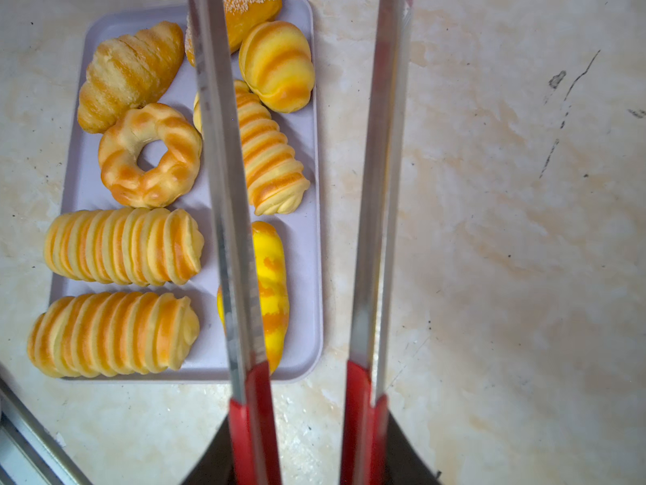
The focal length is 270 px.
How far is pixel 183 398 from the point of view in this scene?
9.69 inches

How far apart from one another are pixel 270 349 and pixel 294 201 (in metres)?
0.121

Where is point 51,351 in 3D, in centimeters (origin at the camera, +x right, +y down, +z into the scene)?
(-23.0, 8.6, 21.7)

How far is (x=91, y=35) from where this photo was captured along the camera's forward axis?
307 mm

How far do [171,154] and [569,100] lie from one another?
394 millimetres

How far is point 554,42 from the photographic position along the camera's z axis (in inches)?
11.45

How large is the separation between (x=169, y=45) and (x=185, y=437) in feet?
1.190

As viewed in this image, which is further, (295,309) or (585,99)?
(585,99)

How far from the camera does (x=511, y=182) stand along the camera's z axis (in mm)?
269

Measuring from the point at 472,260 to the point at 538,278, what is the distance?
0.188ft

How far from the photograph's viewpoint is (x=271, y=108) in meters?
0.261

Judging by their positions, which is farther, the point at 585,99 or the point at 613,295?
the point at 585,99

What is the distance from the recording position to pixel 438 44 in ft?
0.966

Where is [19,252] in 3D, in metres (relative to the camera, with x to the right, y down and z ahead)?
(-0.328, 0.010, 0.272)

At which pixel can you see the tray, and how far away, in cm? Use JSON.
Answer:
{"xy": [304, 261], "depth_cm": 25.9}

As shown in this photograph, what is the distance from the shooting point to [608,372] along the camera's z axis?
24.2 centimetres

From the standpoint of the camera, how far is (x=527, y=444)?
235mm
